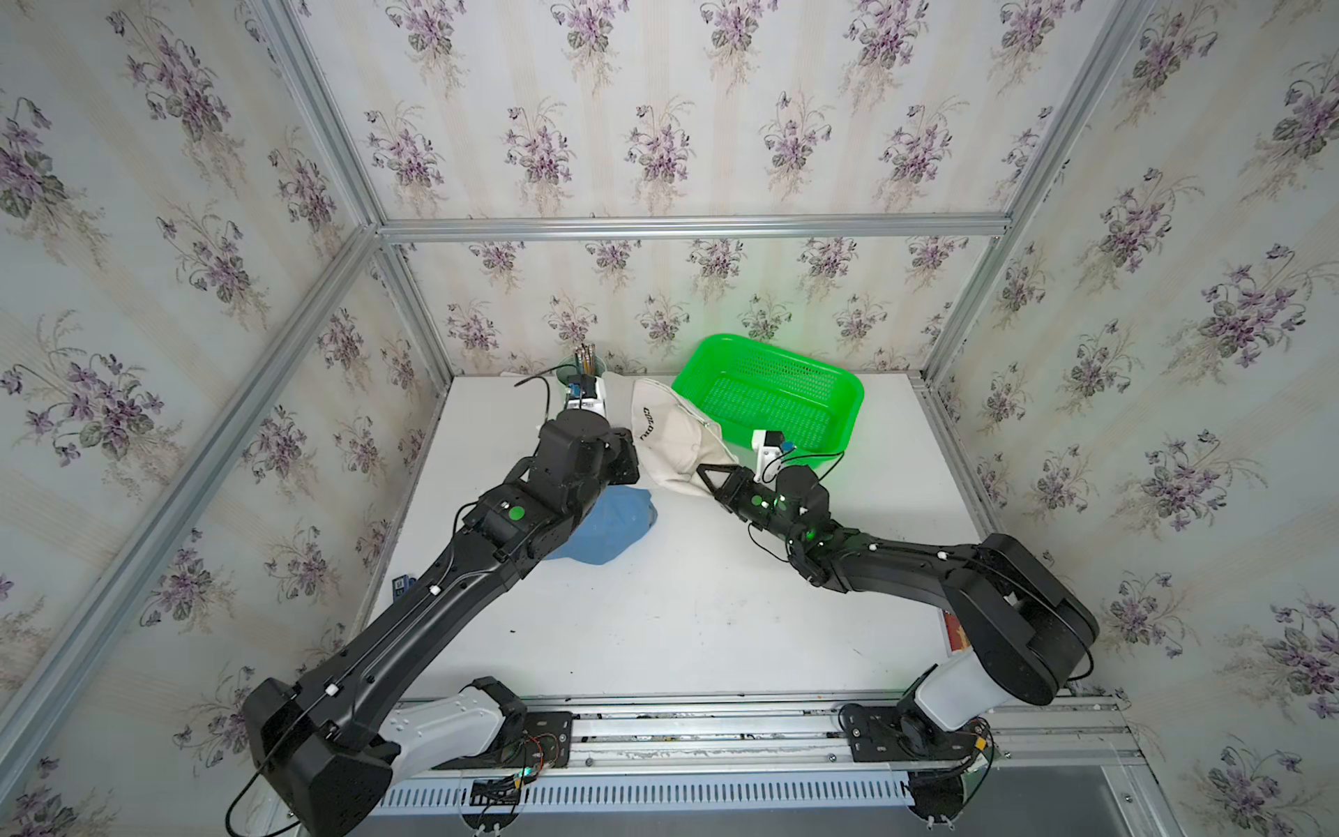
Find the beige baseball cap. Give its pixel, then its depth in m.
(673, 439), 0.860 m
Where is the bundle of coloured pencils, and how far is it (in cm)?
(585, 355), 102.2 cm
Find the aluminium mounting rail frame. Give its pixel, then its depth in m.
(795, 752), 0.737 m
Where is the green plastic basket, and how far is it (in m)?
(814, 409), 1.159 m
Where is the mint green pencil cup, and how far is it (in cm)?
(575, 383), 60.4 cm
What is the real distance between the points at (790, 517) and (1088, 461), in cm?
56.5
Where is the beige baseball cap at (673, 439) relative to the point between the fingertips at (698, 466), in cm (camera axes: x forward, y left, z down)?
2.2, 4.1, -4.4
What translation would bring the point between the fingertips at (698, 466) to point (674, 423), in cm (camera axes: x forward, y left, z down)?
2.6, 4.0, -7.1
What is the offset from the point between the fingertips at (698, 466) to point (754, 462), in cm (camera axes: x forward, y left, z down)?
-5.6, -8.4, -1.1
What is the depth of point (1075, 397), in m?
0.878
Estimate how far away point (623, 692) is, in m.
0.786
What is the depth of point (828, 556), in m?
0.654
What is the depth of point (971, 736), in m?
0.742
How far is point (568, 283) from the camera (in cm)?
108.8
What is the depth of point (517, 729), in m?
0.652
